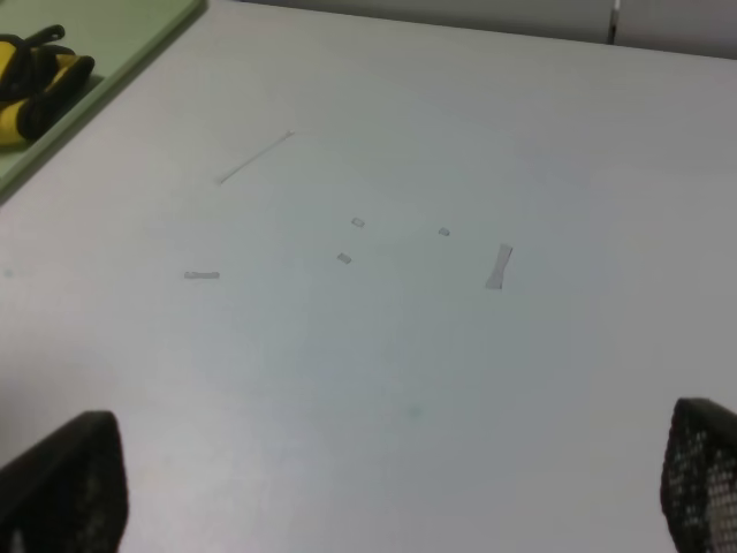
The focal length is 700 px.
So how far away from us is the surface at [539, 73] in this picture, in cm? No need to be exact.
61 cm.
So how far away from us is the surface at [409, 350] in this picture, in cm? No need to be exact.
44 cm.
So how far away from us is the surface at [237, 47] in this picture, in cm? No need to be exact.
69 cm.
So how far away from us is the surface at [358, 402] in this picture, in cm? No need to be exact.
42 cm.
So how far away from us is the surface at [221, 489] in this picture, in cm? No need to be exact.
39 cm.
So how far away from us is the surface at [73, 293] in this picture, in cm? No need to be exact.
50 cm.
